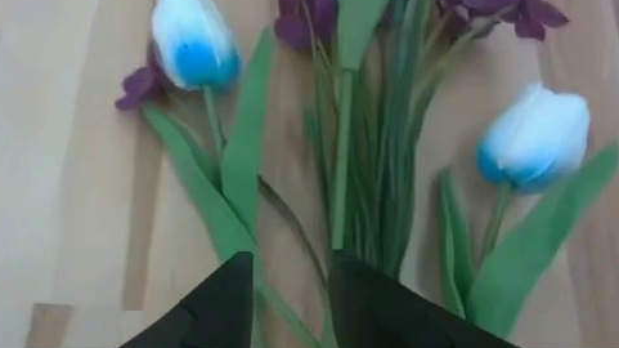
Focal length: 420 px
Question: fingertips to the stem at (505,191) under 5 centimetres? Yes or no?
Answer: No

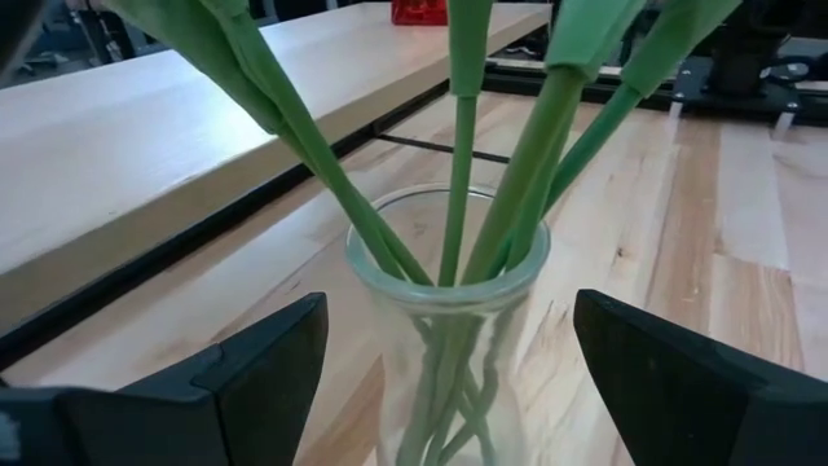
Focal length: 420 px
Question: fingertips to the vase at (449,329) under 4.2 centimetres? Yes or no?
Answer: Yes

